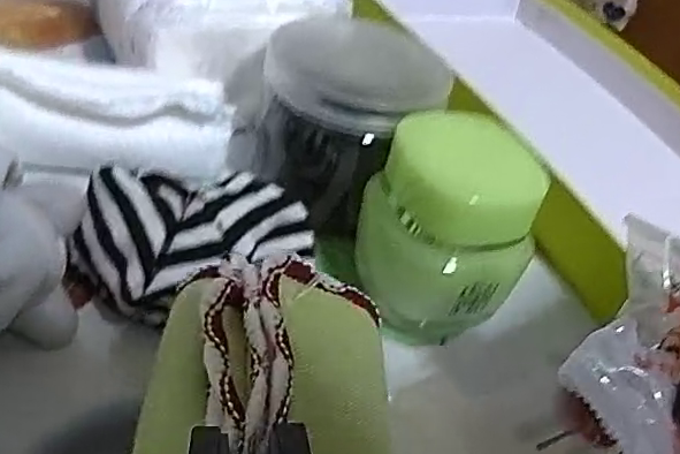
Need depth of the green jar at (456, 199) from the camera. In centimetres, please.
19.7 cm

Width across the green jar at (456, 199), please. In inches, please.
2.2 in

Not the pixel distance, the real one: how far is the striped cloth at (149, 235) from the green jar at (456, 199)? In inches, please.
3.6 in

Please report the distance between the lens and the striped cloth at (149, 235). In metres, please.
0.212 m

